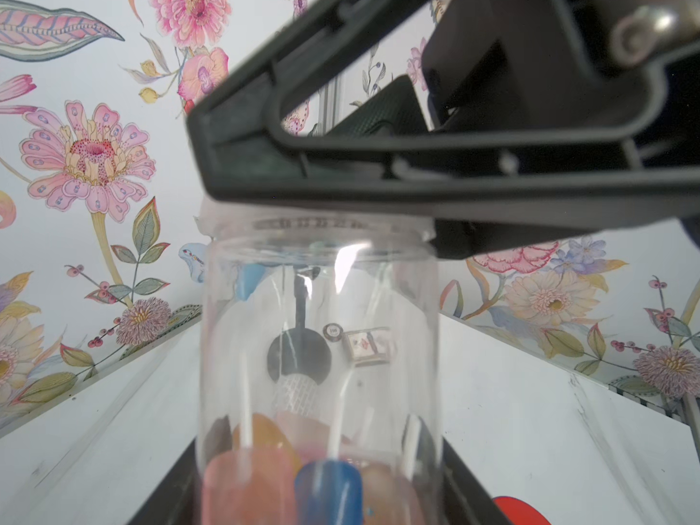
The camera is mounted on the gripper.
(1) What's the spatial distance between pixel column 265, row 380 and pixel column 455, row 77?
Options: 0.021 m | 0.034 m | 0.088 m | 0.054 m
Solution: 0.088 m
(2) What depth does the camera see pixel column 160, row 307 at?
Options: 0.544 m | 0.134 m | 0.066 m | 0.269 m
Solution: 0.544 m
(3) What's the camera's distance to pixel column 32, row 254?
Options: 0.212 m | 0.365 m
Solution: 0.365 m
